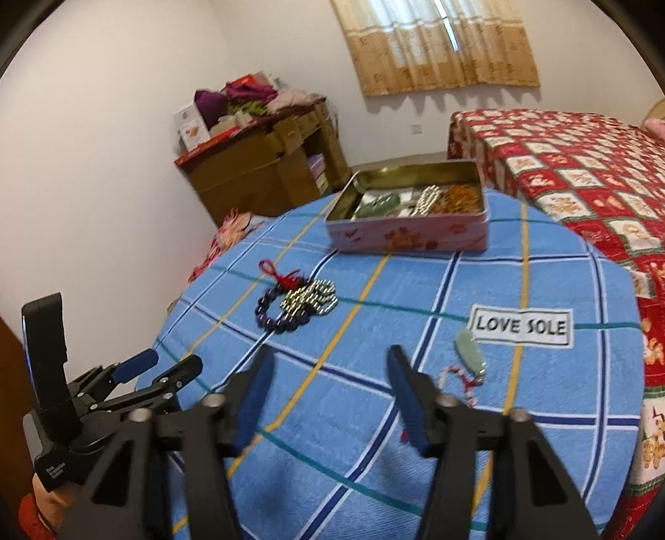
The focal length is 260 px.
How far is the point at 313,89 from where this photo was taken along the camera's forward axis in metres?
1.784

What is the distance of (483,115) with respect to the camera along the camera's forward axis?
823 millimetres

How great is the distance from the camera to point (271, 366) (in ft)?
0.360

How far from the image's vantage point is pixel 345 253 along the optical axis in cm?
33.4

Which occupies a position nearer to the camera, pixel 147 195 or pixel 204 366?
pixel 204 366

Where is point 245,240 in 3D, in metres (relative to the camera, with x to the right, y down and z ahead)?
(-0.158, -0.054, 0.452)

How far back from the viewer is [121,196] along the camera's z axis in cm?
87.1

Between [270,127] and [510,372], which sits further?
[270,127]

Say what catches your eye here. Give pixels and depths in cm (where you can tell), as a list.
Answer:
- tin (408, 232): 27.7 cm
- jade pendant (470, 355): 16.9 cm
- bedspread (588, 177)

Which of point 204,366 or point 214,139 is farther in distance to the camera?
point 214,139

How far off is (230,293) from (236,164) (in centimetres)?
104.4

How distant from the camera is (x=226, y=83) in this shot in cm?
127.2

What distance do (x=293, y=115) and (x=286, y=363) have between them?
1405mm

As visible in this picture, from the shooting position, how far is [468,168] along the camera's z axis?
12.68 inches

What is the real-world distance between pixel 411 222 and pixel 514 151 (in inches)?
18.28

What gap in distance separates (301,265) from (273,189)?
3.261ft

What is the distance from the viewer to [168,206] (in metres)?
1.145

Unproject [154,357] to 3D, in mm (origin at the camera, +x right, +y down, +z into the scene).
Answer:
(-182, 87, 209)
